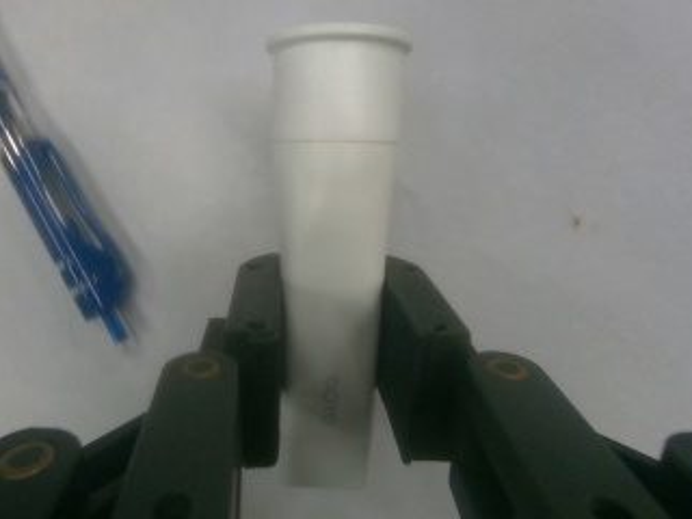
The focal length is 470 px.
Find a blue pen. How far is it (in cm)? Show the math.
Location: (87, 256)
Opposite edges: (9, 176), (55, 151)
Apparent span = √((55 − 9)² + (176 − 151)²) = 52 px
True span ≈ 1.3 cm
Depth = focal length × true span ÷ apparent span = 470 × 1.3 ÷ 52 = 11.8 cm
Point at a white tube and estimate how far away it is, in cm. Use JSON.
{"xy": [338, 59], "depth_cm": 7.3}
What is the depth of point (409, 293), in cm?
8.2
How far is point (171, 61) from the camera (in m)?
0.134
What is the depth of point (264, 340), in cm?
7.2
